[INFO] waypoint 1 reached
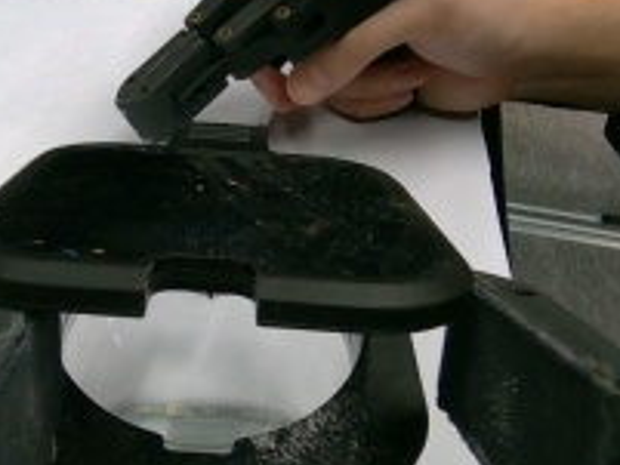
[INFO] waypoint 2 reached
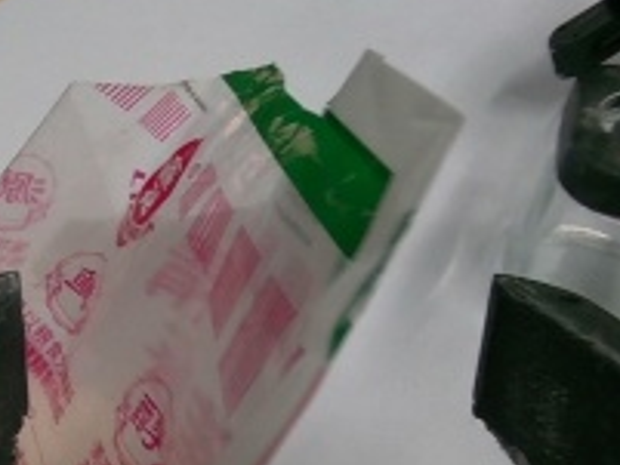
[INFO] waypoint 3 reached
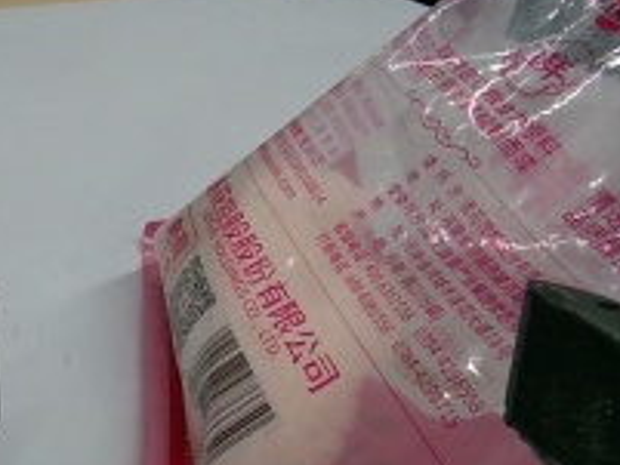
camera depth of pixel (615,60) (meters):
0.170
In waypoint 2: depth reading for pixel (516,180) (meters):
0.358
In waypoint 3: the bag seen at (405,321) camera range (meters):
0.149
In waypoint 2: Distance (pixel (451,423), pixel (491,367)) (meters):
0.152
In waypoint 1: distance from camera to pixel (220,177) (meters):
0.117
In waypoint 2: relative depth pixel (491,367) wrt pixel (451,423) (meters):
-0.142
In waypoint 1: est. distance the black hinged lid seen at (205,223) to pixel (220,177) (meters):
0.025
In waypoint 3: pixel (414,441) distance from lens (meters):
0.136
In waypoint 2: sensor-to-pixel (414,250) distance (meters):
0.311
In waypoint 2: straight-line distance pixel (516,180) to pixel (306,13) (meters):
0.200
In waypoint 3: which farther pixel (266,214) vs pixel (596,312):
pixel (266,214)
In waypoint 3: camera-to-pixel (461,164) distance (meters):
0.166
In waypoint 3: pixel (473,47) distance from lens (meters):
0.181
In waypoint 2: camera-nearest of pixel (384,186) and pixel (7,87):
pixel (384,186)
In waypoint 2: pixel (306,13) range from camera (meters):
0.474
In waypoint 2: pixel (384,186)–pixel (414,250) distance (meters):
0.163
